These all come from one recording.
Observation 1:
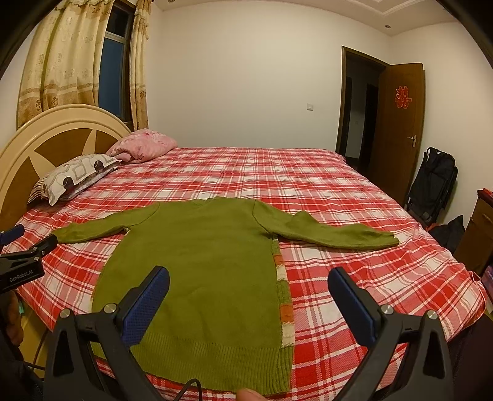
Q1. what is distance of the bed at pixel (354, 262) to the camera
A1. roughly 0.37 m

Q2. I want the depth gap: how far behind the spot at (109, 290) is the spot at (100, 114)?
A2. roughly 0.72 m

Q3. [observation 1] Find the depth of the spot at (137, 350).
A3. roughly 0.19 m

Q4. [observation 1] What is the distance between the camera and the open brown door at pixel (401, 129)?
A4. roughly 1.70 m

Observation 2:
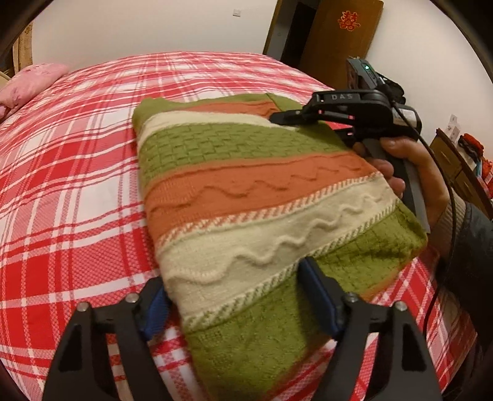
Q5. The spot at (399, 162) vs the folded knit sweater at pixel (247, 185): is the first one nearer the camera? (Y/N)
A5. N

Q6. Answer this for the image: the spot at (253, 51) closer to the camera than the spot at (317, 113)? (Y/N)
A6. N

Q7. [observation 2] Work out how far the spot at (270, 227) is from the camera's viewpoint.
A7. roughly 0.10 m

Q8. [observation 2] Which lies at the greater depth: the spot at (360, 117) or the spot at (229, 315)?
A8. the spot at (360, 117)

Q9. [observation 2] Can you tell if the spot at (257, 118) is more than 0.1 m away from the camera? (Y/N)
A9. Y

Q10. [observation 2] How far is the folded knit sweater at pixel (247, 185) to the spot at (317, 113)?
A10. roughly 0.12 m

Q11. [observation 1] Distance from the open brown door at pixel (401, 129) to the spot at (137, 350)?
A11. roughly 2.95 m

